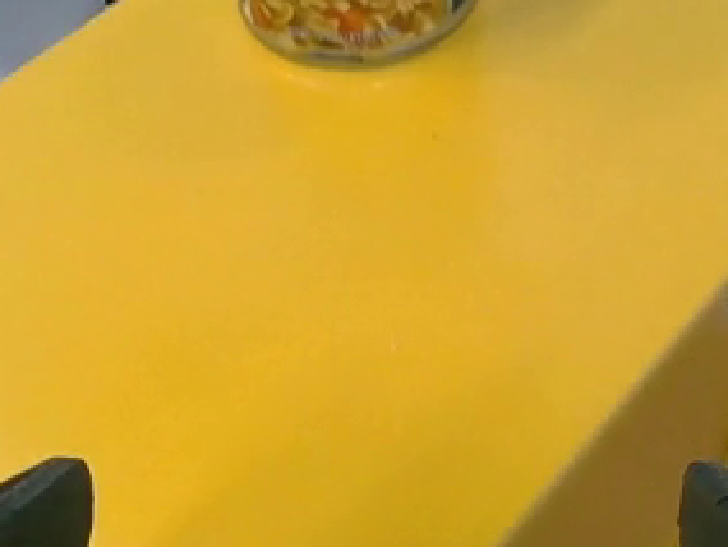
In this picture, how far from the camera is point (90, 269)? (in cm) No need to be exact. roughly 30 cm
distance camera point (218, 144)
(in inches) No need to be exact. roughly 13 in
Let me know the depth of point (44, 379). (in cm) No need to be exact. roughly 27 cm
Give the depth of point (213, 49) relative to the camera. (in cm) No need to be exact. roughly 35 cm
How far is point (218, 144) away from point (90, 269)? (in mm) roughly 58 mm
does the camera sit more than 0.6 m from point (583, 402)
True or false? false
